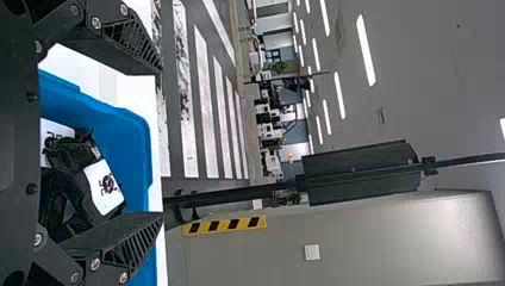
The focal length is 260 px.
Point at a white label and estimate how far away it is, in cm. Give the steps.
Location: (107, 197)
Edges: (92, 165), (113, 209)
Apparent span = √((113 - 92)² + (209 - 165)²) = 49 px
True span ≈ 6.7 cm
Distance = focal length × true span / apparent span = 260 × 6.7 / 49 = 35.6 cm
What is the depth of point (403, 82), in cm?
342.6
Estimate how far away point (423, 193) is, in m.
2.55
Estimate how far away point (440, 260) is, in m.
2.11
